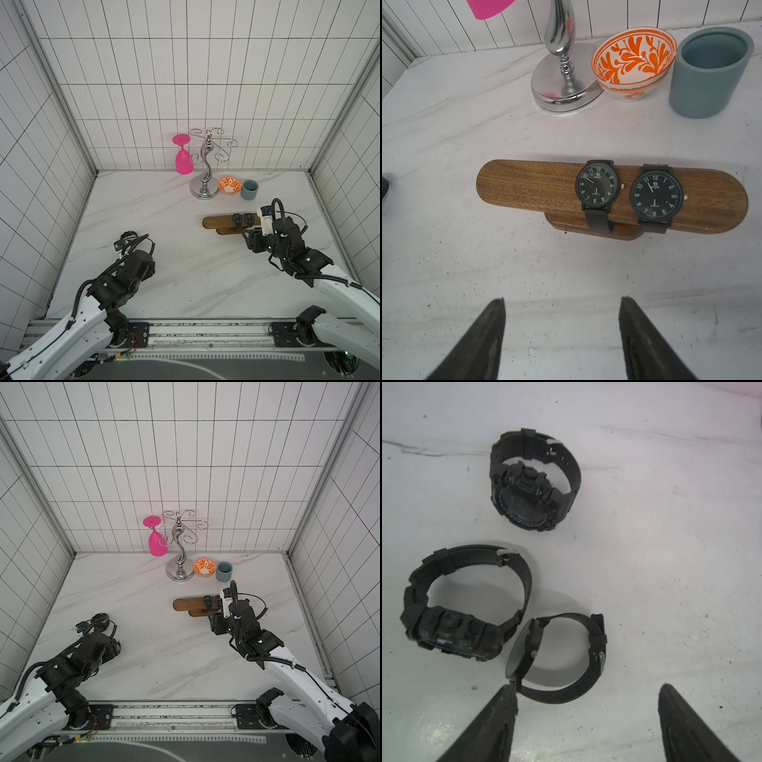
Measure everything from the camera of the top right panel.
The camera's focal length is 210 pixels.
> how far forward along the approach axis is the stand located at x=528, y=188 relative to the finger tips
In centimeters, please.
13.9 cm
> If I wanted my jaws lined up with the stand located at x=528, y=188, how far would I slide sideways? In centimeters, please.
3.6 cm left
